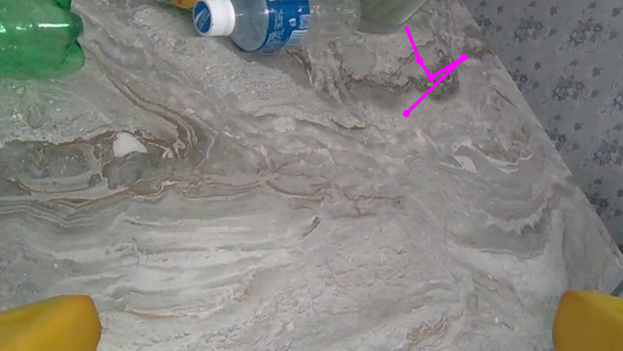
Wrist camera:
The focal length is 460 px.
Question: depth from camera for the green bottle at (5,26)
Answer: 24.0 centimetres.

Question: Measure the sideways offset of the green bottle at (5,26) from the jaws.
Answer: 17.0 centimetres to the left.

